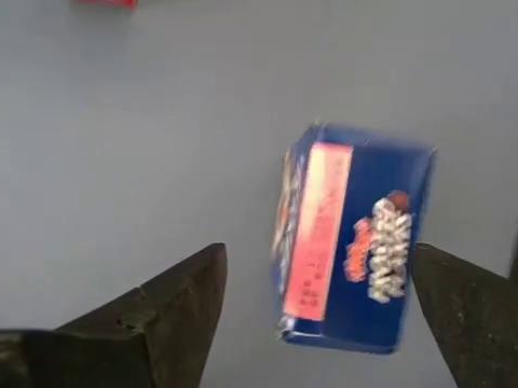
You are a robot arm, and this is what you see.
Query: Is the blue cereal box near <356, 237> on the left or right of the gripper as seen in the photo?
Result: right
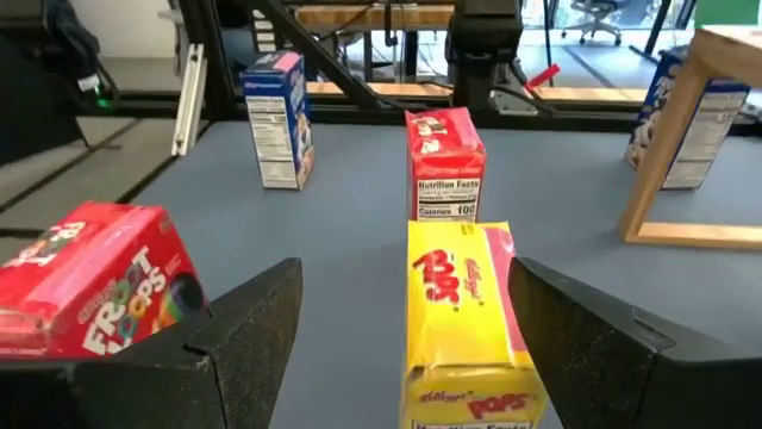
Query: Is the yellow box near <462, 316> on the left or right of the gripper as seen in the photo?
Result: right
